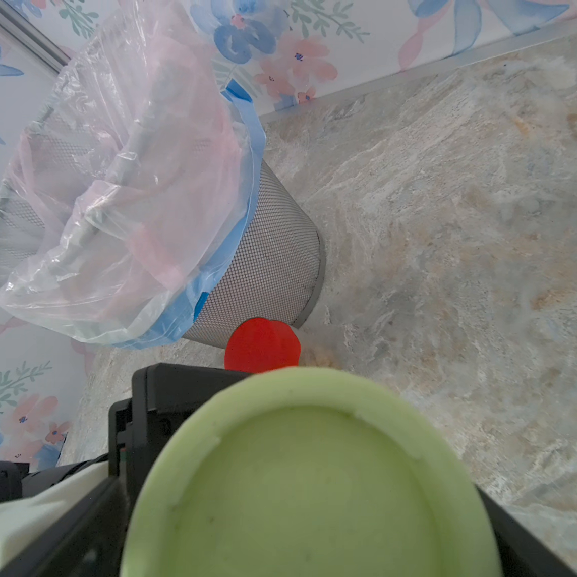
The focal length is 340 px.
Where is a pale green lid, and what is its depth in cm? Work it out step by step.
Location: (310, 536)
Edge pixels: (143, 486), (473, 486)
Apparent span = 473 - 143 = 330 px
Actual span ≈ 7.2 cm
Depth = focal length × actual span / apparent span = 340 × 7.2 / 330 = 7.4 cm
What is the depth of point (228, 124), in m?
0.266
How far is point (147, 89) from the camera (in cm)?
21.2
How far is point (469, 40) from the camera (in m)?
0.440
